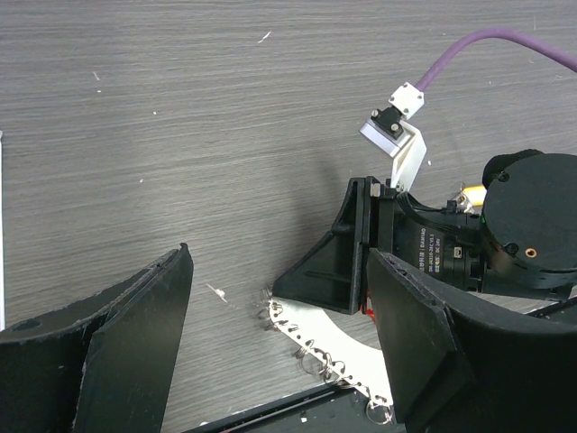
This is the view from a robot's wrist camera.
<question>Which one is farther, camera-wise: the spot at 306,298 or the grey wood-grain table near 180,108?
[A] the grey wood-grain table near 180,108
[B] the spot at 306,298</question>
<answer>[A] the grey wood-grain table near 180,108</answer>
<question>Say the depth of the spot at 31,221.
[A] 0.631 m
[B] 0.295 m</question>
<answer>[B] 0.295 m</answer>
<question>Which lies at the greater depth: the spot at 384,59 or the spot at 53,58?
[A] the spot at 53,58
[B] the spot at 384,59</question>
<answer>[B] the spot at 384,59</answer>
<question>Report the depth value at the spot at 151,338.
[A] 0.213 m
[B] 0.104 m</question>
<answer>[B] 0.104 m</answer>
